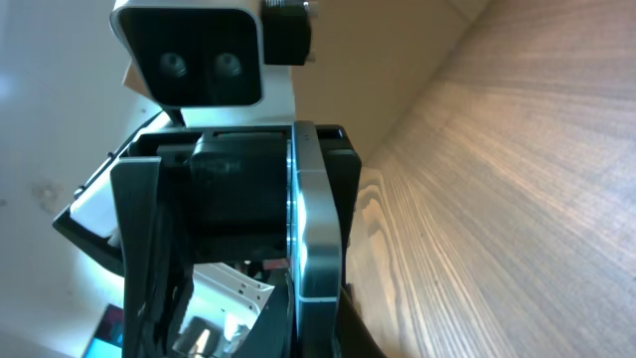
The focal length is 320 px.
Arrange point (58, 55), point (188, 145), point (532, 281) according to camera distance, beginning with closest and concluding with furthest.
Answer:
1. point (188, 145)
2. point (532, 281)
3. point (58, 55)

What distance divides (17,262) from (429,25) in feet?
13.21

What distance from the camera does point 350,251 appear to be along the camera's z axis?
2.511 feet

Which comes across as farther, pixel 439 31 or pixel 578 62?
pixel 439 31

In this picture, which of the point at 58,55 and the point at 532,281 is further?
the point at 58,55

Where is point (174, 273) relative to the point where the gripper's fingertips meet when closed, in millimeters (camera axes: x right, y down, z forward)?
(-53, 2, 28)

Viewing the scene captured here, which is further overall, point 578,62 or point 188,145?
point 578,62

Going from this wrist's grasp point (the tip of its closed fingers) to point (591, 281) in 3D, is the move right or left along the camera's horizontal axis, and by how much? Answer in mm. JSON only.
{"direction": "right", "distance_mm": 254}

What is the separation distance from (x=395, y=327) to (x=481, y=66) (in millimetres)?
551

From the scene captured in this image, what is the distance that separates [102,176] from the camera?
0.33 meters

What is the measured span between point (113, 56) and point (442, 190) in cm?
267.4

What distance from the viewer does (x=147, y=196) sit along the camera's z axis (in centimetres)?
11.1

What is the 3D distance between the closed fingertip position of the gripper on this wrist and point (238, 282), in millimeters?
406

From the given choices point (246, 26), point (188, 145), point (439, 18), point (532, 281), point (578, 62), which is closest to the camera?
point (246, 26)

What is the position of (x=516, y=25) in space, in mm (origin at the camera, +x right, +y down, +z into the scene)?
(404, -307, 640)

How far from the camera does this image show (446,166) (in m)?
0.59

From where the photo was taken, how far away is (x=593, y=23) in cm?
46.1

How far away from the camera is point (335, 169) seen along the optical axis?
0.13 meters

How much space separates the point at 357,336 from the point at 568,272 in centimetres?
35.4

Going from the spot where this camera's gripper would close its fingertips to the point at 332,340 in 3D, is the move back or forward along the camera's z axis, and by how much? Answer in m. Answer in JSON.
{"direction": "back", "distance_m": 0.028}

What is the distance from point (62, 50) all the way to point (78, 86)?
0.860 feet

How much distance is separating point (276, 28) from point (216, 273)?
1.371 feet

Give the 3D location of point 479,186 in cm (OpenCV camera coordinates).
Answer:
(25.1, 1.2, 49.0)

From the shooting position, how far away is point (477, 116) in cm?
59.2

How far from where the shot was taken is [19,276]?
10.242 ft

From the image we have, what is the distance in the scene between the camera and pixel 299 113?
0.93m

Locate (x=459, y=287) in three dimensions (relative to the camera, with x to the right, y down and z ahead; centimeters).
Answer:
(19.0, 14.3, 42.1)
